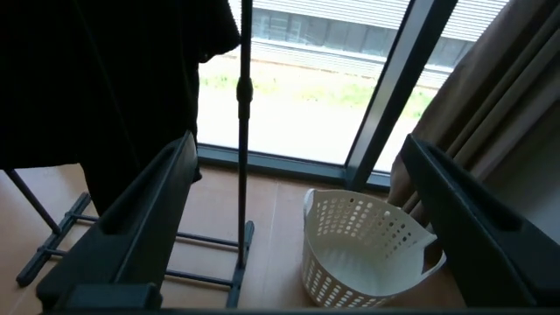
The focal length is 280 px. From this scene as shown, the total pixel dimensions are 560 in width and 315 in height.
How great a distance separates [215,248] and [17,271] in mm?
691

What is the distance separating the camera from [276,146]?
1.56m

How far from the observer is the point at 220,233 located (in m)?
1.21

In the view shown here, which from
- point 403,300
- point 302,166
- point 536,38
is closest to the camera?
point 536,38

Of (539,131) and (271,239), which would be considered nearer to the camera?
(539,131)

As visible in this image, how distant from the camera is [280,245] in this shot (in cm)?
119.5

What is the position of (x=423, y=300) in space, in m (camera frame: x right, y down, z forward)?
(0.556, 0.535, 1.078)

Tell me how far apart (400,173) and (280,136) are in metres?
0.63

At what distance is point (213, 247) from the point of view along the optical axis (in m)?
1.16

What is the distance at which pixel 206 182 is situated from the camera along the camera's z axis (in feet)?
4.55

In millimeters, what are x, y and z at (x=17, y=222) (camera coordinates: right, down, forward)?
(-1039, 247, 1122)

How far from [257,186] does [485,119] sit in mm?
953

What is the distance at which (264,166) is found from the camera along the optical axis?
1470mm

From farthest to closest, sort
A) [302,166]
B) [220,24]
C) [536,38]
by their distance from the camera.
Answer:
[302,166] → [536,38] → [220,24]

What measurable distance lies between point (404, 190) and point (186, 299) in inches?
38.55

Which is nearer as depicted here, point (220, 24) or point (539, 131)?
point (220, 24)

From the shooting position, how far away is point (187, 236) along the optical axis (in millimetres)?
1156

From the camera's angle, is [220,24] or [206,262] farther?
[206,262]

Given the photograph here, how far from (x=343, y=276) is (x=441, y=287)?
0.39 m

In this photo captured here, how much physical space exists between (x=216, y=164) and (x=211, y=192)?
187 millimetres

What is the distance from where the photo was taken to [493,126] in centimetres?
90.7

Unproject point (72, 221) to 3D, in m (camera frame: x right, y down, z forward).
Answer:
(-0.835, 0.249, 1.145)

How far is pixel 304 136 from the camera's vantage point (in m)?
1.53
